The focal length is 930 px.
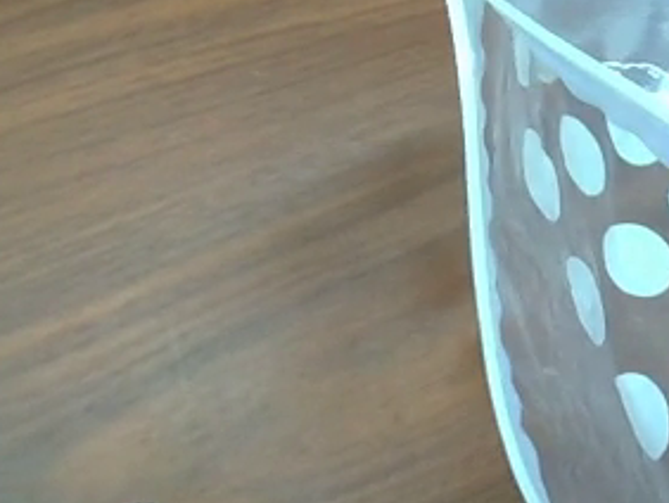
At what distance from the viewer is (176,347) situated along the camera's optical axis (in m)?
0.31

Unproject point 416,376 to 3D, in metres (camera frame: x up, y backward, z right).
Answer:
(-0.044, -0.320, 0.029)

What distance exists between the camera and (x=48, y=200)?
0.32 m

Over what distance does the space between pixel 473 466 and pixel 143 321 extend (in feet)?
0.40

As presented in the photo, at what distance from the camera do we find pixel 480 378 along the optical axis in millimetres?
324

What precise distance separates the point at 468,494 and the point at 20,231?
0.17 m

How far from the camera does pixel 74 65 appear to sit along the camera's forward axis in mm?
332

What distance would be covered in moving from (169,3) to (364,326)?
0.13 metres

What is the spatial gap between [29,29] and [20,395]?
12.3 cm

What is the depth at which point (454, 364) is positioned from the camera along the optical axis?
0.32m

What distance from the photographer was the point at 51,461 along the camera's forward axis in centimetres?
29.2

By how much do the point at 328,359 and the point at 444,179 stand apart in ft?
0.27

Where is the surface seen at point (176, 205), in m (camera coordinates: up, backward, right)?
(0.014, -0.324, -0.052)

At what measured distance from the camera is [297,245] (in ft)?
1.07

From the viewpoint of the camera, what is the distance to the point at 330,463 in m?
0.31

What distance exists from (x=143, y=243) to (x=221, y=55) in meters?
0.07

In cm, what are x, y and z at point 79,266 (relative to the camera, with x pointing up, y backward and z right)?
(-0.6, -31.2, -8.2)

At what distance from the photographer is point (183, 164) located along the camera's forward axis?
0.33 metres
